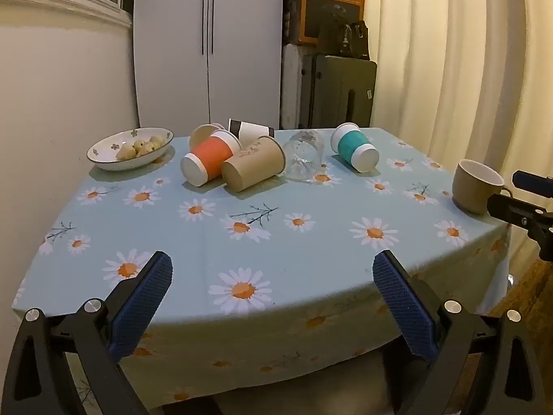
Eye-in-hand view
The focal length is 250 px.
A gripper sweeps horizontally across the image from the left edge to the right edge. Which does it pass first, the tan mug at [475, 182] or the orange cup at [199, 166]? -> the orange cup
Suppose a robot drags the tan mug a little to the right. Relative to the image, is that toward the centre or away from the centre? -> away from the centre
